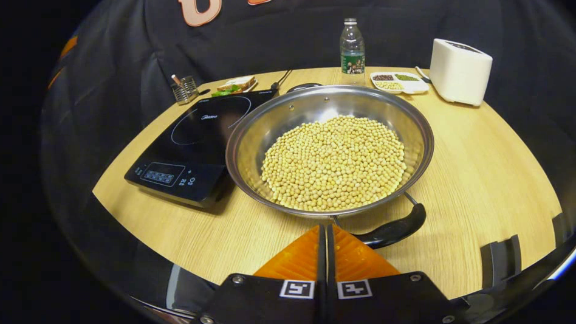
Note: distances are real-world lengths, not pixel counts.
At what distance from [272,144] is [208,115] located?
0.631 feet

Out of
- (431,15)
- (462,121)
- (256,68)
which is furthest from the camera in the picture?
(256,68)

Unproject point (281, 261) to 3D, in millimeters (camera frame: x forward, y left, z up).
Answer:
(100, 7, -65)

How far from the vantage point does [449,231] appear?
147mm

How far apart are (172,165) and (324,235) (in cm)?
26.6

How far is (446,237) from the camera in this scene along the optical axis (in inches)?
5.62

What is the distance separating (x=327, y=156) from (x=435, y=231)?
178 millimetres

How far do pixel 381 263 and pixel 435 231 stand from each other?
0.129 meters

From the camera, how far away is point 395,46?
0.520 m

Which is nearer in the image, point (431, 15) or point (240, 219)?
point (240, 219)

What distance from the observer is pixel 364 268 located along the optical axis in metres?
0.084

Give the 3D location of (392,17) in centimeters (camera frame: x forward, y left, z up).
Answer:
(43.5, -34.8, 58.7)

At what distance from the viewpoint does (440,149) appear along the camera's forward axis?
238mm

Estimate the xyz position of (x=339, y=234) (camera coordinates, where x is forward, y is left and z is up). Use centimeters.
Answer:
(12.4, -3.3, -5.9)

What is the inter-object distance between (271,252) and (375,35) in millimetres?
783

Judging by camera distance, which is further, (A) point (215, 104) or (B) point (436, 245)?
(A) point (215, 104)

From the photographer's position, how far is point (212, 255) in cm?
20.0

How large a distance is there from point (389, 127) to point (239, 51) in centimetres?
74.9

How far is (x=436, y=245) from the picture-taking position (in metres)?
0.142

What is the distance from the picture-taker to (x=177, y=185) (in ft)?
0.792

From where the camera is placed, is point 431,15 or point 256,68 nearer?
point 431,15

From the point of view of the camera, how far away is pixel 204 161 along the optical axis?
26.8cm

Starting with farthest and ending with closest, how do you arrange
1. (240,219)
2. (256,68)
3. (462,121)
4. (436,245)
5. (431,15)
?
(256,68)
(431,15)
(462,121)
(240,219)
(436,245)
